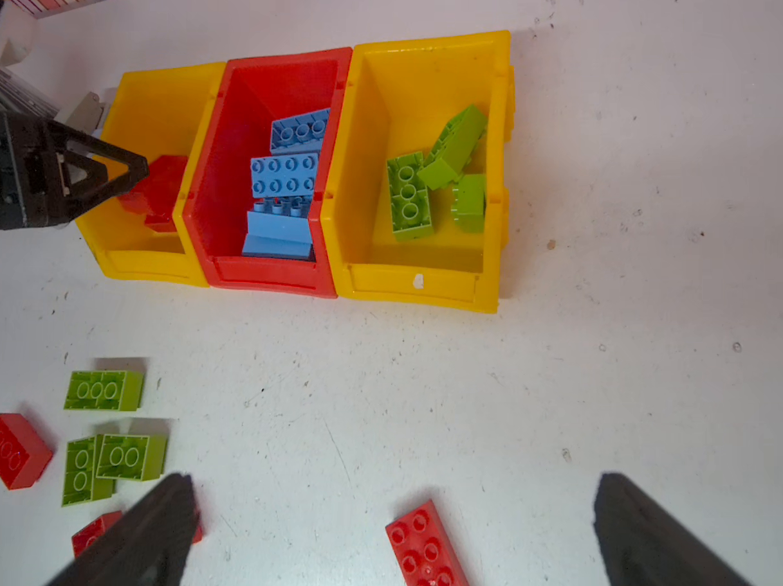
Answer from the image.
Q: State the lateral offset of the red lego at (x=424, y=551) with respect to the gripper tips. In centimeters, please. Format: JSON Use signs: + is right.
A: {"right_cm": 2.3}
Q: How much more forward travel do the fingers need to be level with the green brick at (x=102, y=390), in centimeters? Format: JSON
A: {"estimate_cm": 22.9}
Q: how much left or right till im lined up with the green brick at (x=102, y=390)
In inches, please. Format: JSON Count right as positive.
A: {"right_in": -9.8}
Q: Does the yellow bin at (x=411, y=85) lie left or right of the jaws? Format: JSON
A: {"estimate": "right"}
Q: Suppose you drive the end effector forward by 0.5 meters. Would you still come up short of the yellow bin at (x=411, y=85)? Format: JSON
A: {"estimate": false}
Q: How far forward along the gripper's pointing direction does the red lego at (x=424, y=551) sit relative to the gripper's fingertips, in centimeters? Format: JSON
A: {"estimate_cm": 10.0}
